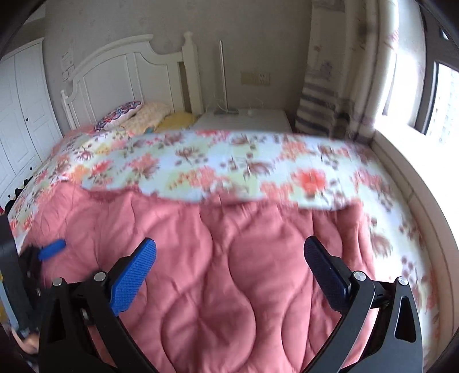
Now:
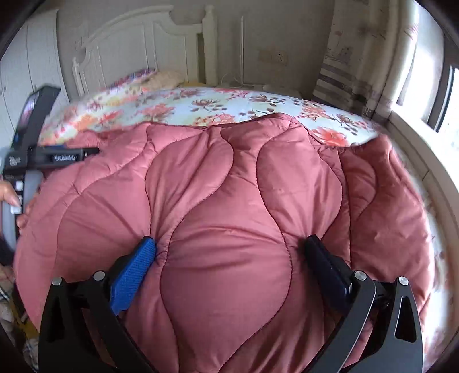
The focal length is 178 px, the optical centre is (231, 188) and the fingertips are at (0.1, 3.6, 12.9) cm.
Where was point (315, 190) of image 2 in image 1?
[287, 266]
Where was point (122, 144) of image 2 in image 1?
[111, 223]
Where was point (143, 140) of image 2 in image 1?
[129, 220]
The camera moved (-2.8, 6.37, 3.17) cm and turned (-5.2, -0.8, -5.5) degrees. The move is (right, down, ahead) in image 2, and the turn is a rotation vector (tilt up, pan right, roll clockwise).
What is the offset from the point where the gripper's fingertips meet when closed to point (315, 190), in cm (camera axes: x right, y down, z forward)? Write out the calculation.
In image 1: (287, 266)
Lens distortion: too large to triangulate
Depth by eye ~ 12.6 cm
Right of the camera ~ 6.5 cm
Down from the camera ~ 0.1 cm
Offset = (right, down, depth) - fingertips = (6.5, 0.1, 12.6) - (0.1, 3.6, 12.9) = (6.4, -3.5, -0.3) cm
Between the fingers? no
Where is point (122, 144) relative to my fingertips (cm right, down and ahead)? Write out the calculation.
In image 1: (111, 223)
Lens distortion: too large to triangulate
Depth by eye ~ 14.8 cm
Right of the camera ~ -10.7 cm
Down from the camera ~ -4.4 cm
Offset = (right, down, depth) - fingertips = (-10.7, -4.4, 14.8) - (0.1, 3.6, 12.9) = (-10.8, -8.0, 1.9) cm
Between the fingers? no
